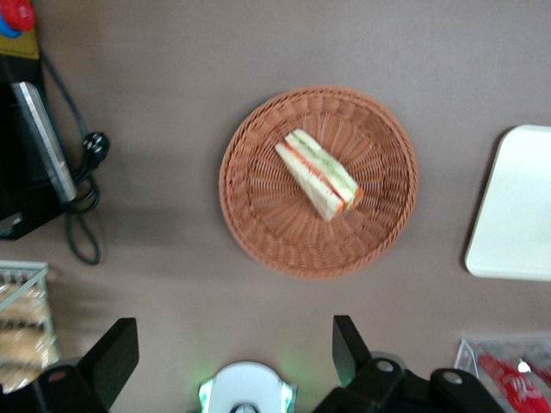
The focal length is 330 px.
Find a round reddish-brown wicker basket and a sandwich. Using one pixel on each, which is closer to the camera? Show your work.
Round reddish-brown wicker basket: pixel (259, 232), depth ≈ 54.5 cm
Sandwich: pixel (318, 174), depth ≈ 44.6 cm
Compare the depths: 44.6 < 54.5
Closer: sandwich
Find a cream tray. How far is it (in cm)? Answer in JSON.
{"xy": [516, 215], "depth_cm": 57.4}
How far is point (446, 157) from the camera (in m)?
0.539
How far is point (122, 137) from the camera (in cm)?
51.5
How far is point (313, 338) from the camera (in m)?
0.651
